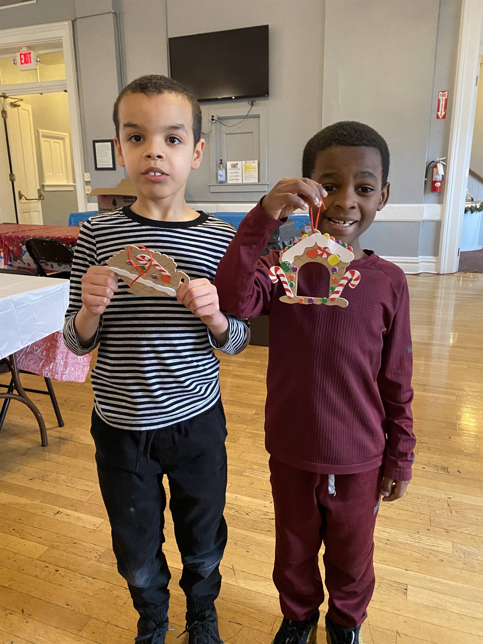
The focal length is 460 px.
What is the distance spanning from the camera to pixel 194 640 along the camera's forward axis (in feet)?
3.36

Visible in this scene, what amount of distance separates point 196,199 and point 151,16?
213cm

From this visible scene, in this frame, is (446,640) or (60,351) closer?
(446,640)

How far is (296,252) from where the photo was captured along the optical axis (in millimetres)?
783

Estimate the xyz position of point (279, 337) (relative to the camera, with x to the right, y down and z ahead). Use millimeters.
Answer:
(72, 31, 882)

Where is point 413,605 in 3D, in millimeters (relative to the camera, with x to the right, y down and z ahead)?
(444, 734, 1191)

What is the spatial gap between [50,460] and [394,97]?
4.70m

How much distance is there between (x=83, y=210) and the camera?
6.27 m

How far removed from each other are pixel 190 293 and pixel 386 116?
4852mm

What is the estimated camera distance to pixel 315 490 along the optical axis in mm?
888

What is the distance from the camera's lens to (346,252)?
763 mm

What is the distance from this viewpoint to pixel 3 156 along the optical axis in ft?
21.6

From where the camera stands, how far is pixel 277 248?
9.64 ft

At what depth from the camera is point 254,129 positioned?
17.5ft

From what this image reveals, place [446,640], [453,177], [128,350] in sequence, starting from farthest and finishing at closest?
[453,177] > [446,640] > [128,350]

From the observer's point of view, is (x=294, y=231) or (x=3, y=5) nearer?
(x=294, y=231)

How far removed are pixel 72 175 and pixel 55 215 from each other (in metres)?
0.75

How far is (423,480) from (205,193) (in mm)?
4709

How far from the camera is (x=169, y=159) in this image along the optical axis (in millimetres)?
805

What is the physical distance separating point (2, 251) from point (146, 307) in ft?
10.1

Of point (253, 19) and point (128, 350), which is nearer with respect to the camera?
point (128, 350)

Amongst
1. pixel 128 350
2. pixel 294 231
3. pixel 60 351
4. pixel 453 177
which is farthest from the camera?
pixel 453 177

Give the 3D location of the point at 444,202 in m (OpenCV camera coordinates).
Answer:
(2.20, -1.30, 5.00)
